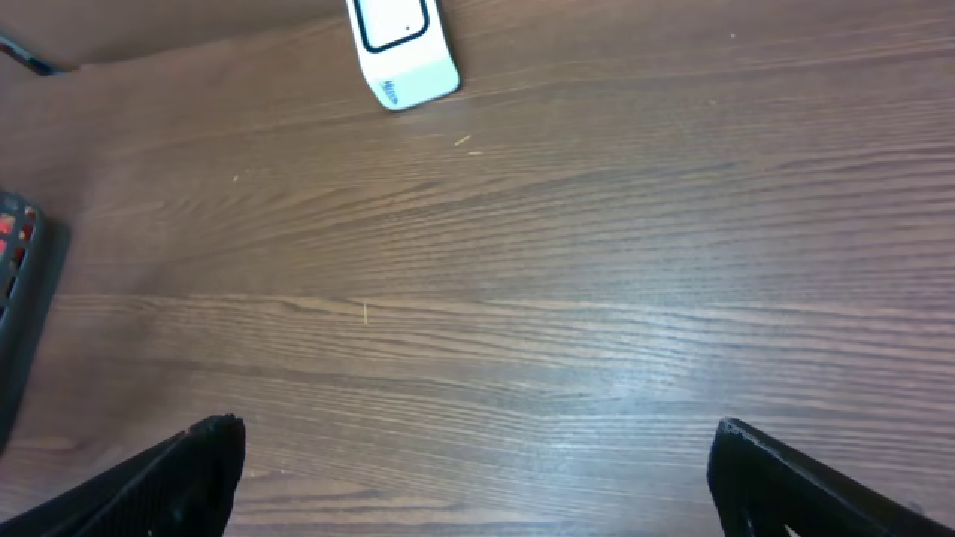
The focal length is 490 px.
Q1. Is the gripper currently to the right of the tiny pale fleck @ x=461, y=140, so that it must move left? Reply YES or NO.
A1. YES.

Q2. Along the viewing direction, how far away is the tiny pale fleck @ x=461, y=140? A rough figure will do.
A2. 49 centimetres.

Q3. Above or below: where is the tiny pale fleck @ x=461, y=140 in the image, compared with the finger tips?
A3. Above.

